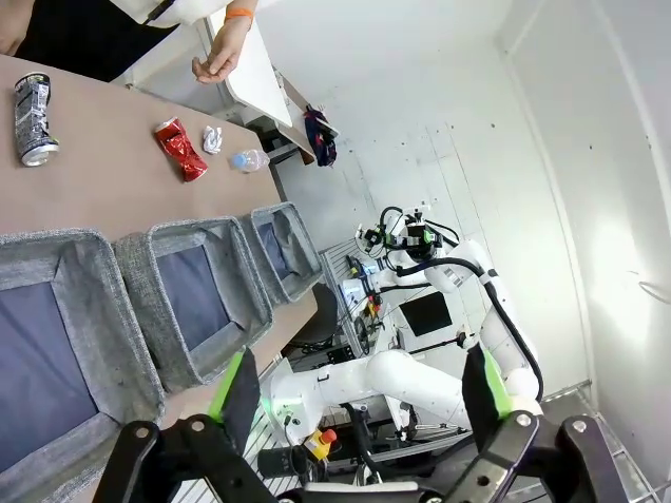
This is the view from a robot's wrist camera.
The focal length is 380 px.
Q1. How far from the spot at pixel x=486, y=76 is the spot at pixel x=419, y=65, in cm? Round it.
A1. 66

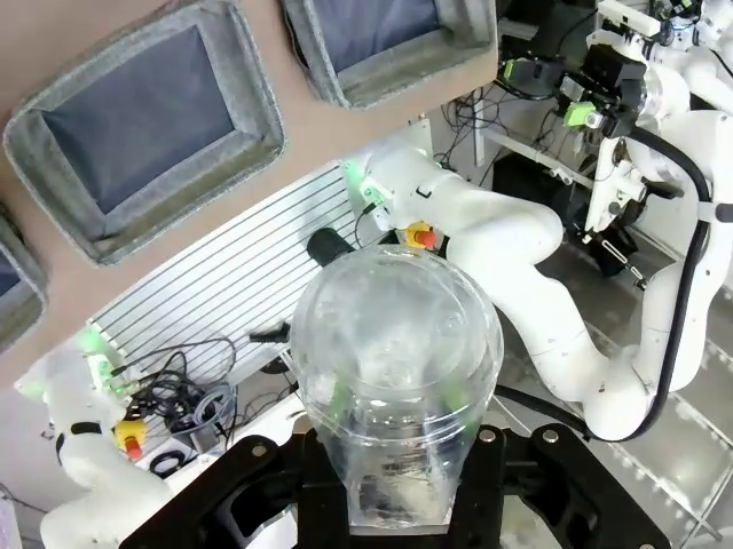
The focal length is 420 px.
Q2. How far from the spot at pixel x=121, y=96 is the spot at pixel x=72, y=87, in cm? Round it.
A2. 6

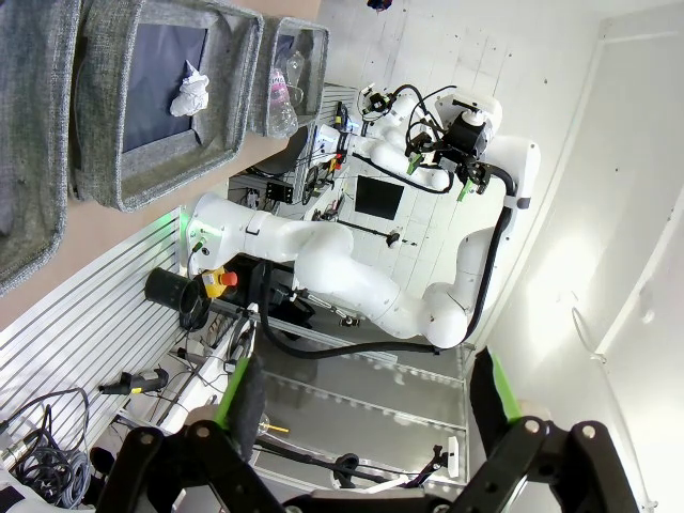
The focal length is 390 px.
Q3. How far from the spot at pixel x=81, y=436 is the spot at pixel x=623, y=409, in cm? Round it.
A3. 219

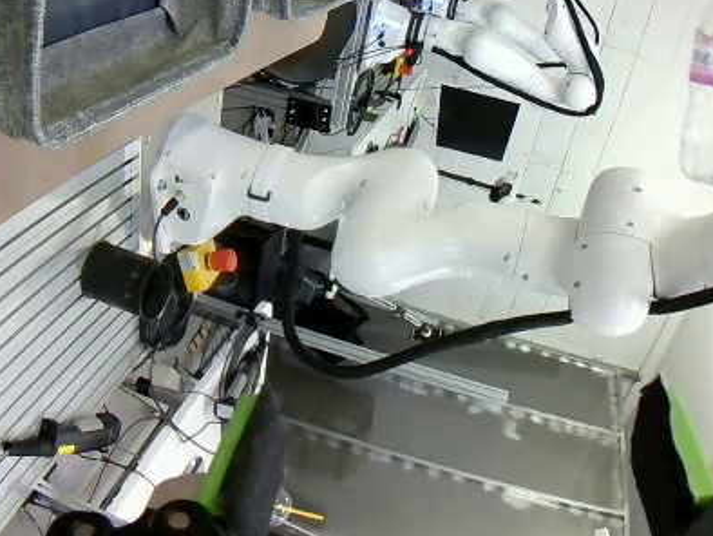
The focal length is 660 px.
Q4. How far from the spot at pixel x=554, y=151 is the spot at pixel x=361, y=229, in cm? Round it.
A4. 296

